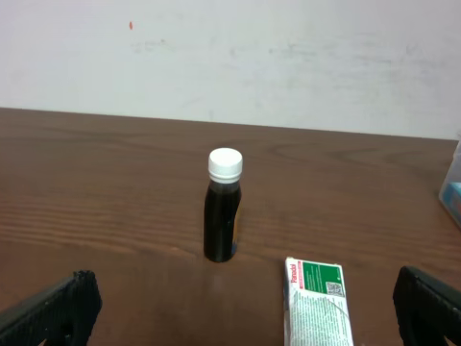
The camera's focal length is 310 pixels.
how far r the fingers from the green-and-white box at [317, 321]
Report lengths in mm.
Answer:
169 mm
How much space is there between your fingertips and the small dark bottle at [223, 198] (mm)?
Answer:
185 mm
Would the white cap at [225, 157] remain out ahead of the end effector after it moves 100 mm forward?
Answer:
yep
What's the horizontal offset of the white cap at [225, 157] from the tool tip in this view (mm)?
Answer:
left by 12 mm
